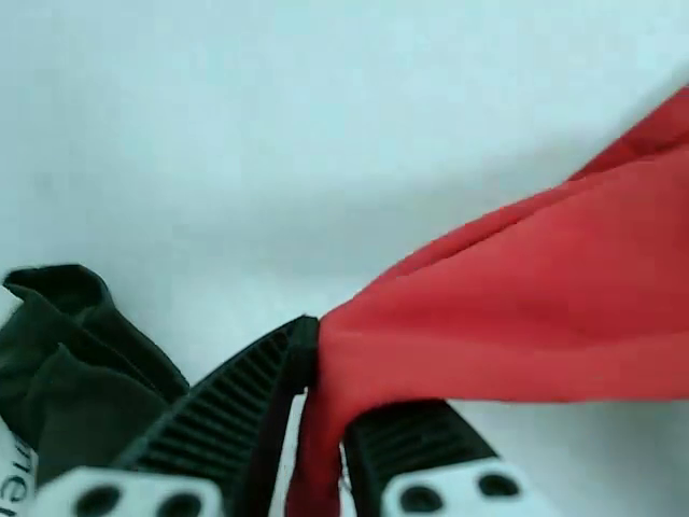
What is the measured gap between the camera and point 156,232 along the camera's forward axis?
0.818ft

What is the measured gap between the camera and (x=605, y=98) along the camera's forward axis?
21.3cm

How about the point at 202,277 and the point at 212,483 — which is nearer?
the point at 212,483

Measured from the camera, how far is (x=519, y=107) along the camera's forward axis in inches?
8.61

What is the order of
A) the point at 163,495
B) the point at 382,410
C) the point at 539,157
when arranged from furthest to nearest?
the point at 539,157
the point at 382,410
the point at 163,495

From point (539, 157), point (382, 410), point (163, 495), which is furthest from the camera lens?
point (539, 157)

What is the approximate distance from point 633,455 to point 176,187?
250mm

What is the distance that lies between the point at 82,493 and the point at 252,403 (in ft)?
0.11

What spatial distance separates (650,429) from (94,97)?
31.3 cm

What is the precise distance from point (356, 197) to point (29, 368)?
18.1cm

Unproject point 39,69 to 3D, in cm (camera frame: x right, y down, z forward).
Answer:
(-16.2, -10.1, 25.9)

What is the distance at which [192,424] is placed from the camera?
0.09 metres

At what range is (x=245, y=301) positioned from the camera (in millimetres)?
244

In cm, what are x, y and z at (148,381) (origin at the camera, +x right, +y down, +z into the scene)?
(-9.7, 6.1, 24.2)

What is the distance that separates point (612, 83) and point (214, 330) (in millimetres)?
217

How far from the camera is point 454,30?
0.731ft

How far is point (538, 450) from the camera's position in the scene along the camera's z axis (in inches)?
8.88

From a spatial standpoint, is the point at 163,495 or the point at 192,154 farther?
the point at 192,154

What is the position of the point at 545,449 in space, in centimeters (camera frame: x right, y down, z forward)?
(9.3, 8.8, 22.5)

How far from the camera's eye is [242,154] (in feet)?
0.79

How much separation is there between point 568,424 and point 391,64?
7.28 inches

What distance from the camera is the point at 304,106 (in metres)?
0.23

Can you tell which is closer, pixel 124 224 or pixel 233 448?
pixel 233 448
